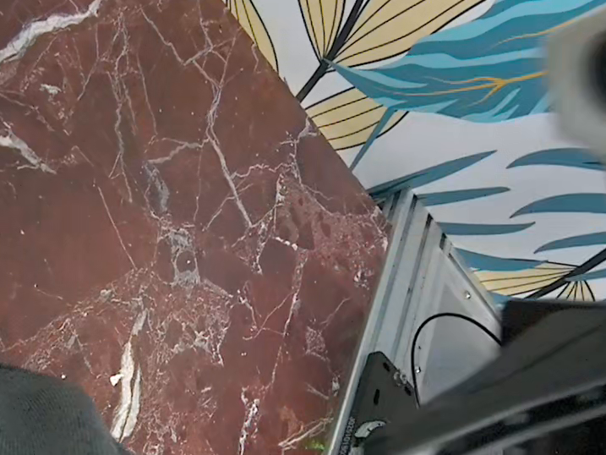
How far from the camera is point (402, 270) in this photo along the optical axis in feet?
2.207

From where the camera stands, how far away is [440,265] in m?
0.739

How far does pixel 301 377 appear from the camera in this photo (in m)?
0.498

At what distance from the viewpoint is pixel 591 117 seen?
18.1 centimetres

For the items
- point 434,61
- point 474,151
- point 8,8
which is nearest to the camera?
point 8,8

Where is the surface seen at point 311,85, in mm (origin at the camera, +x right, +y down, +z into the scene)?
(0, -139, 684)

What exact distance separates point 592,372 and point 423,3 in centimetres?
50.9

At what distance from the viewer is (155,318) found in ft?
1.295

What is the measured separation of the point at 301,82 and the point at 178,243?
11.99 inches

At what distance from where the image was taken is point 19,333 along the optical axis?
0.308 m

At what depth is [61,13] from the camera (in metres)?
0.414

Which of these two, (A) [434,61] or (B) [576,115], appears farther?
(A) [434,61]

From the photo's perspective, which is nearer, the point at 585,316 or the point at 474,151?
the point at 585,316

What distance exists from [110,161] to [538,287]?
561 millimetres

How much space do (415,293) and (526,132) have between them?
0.562 feet

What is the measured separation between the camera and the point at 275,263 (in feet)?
1.696

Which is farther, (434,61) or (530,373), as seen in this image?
(434,61)

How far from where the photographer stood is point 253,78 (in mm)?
574

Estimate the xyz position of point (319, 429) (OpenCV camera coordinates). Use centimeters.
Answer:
(1.4, 16.1, 49.7)

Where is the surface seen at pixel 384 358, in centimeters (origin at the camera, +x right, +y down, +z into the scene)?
(7.1, 11.8, 58.0)

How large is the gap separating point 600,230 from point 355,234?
257mm

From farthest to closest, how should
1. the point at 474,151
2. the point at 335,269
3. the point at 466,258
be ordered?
1. the point at 466,258
2. the point at 474,151
3. the point at 335,269

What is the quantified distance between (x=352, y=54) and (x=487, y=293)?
1.092 ft
